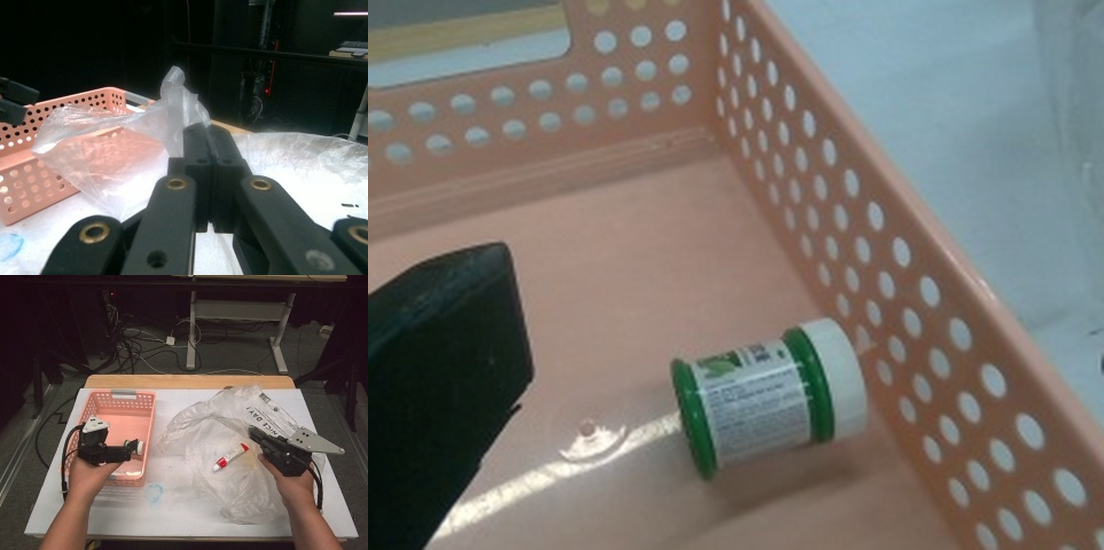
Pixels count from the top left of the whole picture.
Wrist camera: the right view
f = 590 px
Q: Quick one: is the little jar seen at [768, 395] under 2 centimetres wide? True or false?
A: false
Q: Work out how long the little jar seen at [768, 395] is. In centimeters, please. Digits only.
A: 5.6
Q: Estimate depth: the little jar seen at [768, 395]. In centimeters, please. Digits only.
A: 17.4
